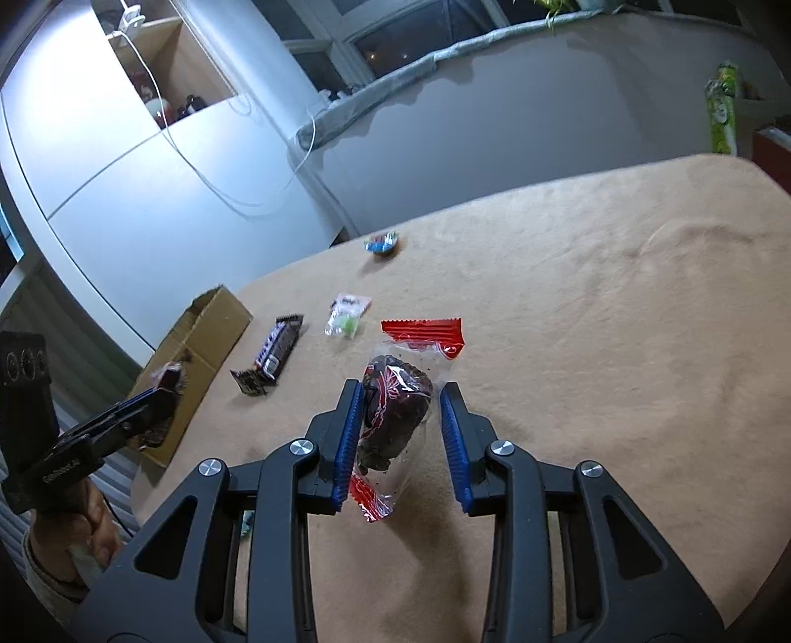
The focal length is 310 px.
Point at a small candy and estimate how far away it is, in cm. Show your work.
Position in the image: (383, 244)
Edges: (366, 249), (397, 240)
Size in pixels = sqrt((397 - 366)^2 + (249 - 240)^2) = 32 px
Actual size: about 3.4 cm
Distance = focal length * actual size / size in pixels = 310 * 3.4 / 32 = 32.9 cm
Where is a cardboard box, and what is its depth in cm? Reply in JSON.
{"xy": [212, 324], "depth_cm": 34.2}
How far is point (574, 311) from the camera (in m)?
0.16
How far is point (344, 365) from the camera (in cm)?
22.9
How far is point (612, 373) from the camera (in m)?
0.12
